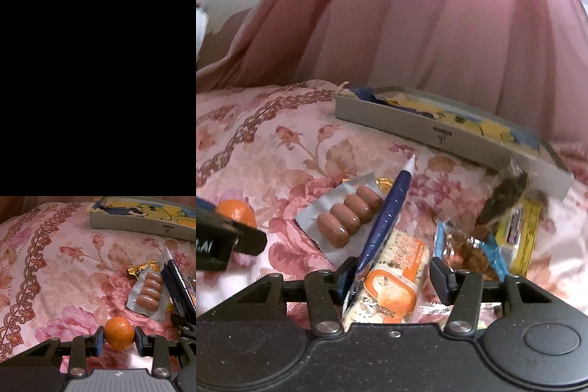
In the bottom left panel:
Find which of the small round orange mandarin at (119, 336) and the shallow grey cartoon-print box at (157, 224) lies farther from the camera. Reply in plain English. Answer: The shallow grey cartoon-print box sits farther back.
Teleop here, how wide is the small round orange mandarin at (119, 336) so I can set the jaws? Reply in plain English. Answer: I'd estimate 3.1 cm.
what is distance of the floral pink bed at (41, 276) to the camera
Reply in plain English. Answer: 22.3 cm.
